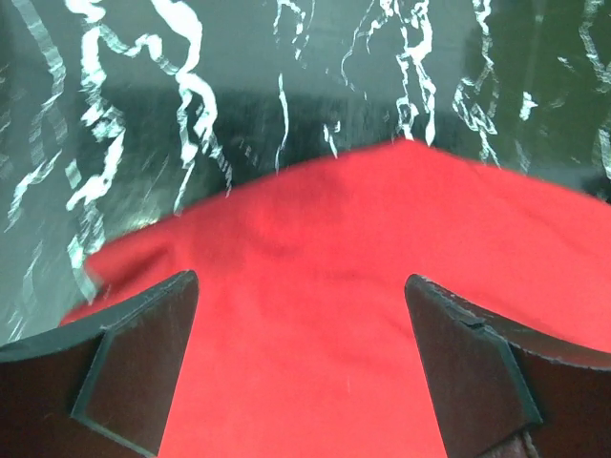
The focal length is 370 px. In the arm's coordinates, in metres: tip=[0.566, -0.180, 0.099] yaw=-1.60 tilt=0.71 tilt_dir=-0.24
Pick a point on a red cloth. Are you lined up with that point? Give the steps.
Red cloth: pixel (302, 366)
Where the gripper would land, going straight down: (279, 240)
Gap right in the picture ≈ 0.016 m
Gap up in the picture ≈ -0.087 m
Picture right, in the arm's axes = (cos(yaw), sin(yaw)) = (cos(-1.60), sin(-1.60)) = (-0.029, -1.000)
Picture up, in the arm's axes = (-sin(yaw), cos(yaw)) = (1.000, -0.029)
Move = gap right · picture right + gap up · picture up = 0.016 · (-0.029, -1.000) + (-0.087) · (1.000, -0.029) = (-0.087, -0.013) m
New position = tip + move = (0.566, -0.180) + (-0.087, -0.013) = (0.479, -0.193) m
Length of the move = √((-0.087)² + (-0.013)²) = 0.088 m
Lined up (within 0.02 m)? 0.088 ≥ 0.02, so no
